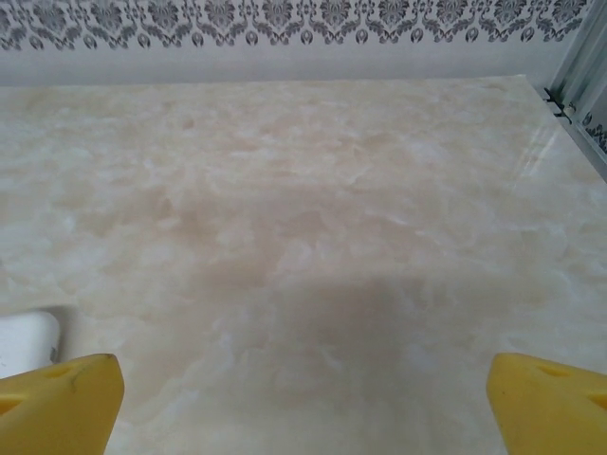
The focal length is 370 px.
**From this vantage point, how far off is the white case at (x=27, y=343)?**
Close to 20.5 centimeters.

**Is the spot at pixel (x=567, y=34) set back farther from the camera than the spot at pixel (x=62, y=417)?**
yep

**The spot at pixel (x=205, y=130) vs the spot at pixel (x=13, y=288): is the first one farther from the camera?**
yep

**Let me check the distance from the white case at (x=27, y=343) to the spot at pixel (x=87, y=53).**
My estimate is 34.8 centimeters.

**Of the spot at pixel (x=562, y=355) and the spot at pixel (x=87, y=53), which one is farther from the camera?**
I'd go with the spot at pixel (x=87, y=53).

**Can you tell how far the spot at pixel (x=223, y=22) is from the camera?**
Roughly 39.2 centimeters.

